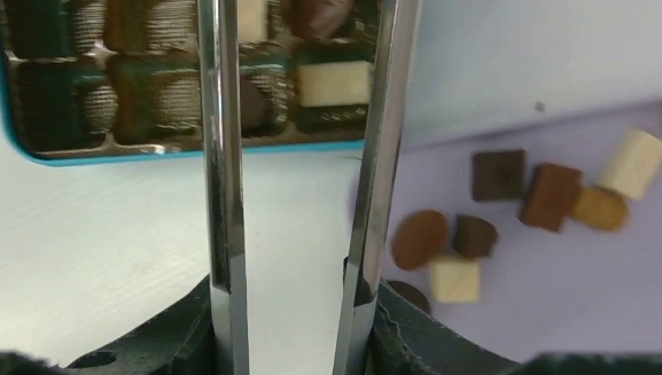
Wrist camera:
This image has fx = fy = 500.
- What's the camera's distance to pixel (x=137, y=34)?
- approximately 23.2 centimetres
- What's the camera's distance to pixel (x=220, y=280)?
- approximately 9.2 centimetres
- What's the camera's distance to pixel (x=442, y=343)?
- approximately 8.3 centimetres
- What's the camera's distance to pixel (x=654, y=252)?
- approximately 29.4 centimetres
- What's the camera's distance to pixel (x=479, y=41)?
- approximately 27.3 centimetres
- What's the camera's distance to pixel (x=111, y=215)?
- approximately 28.2 centimetres
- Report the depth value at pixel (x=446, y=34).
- approximately 27.2 centimetres
